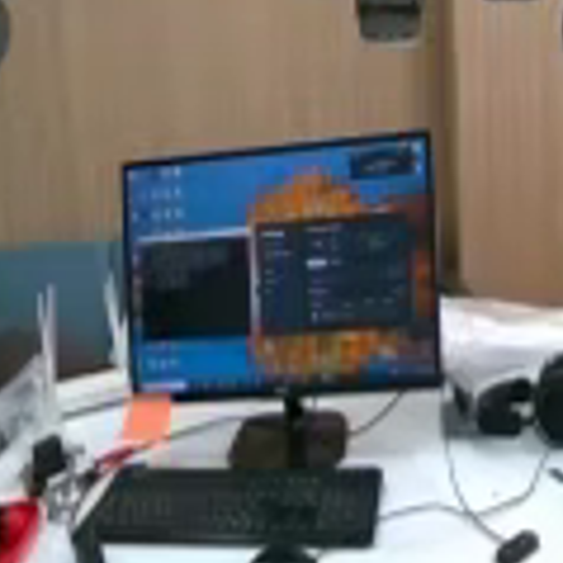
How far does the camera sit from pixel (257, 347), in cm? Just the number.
112.5
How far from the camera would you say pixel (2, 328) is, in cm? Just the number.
261.1
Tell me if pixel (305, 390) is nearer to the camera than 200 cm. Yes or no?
yes
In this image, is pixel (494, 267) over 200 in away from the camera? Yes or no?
no
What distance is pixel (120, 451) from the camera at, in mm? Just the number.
1210
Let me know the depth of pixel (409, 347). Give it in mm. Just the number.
1072
